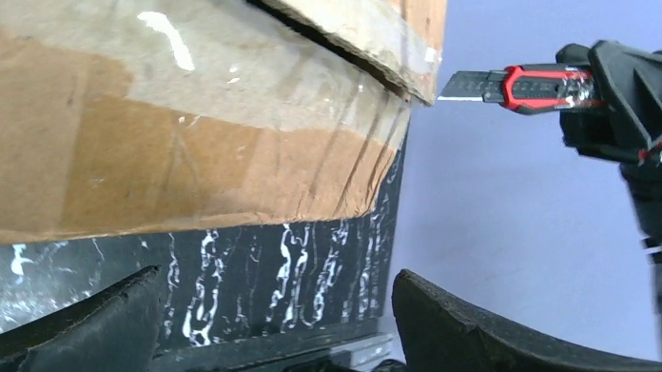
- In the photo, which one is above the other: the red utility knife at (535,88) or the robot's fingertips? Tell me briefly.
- The red utility knife at (535,88) appears above the robot's fingertips in the photo.
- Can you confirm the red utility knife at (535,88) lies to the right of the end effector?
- yep
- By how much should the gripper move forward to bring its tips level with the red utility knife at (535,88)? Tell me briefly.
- The red utility knife at (535,88): 162 mm.
